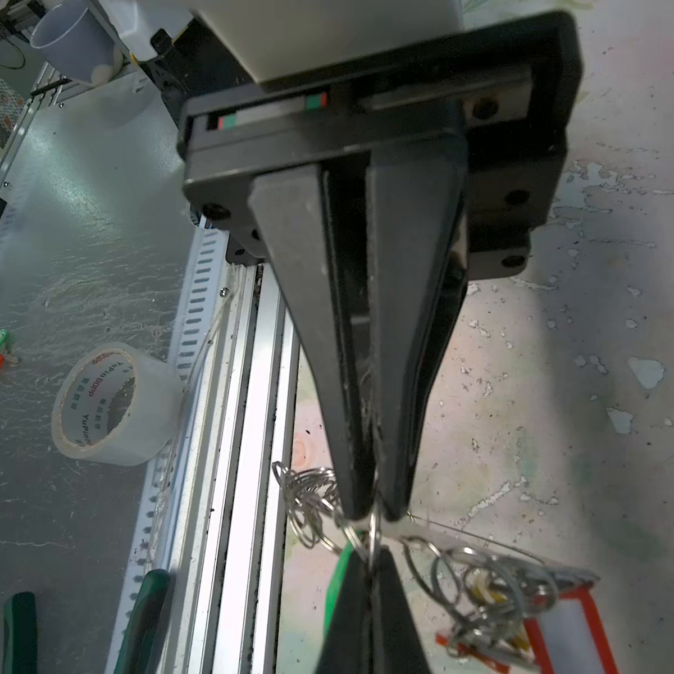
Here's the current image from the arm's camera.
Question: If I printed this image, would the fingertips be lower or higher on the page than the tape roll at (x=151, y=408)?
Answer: lower

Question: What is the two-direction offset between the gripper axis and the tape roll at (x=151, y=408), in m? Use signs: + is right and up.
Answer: -0.171, -0.090

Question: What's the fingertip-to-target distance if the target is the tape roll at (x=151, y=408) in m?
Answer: 0.275

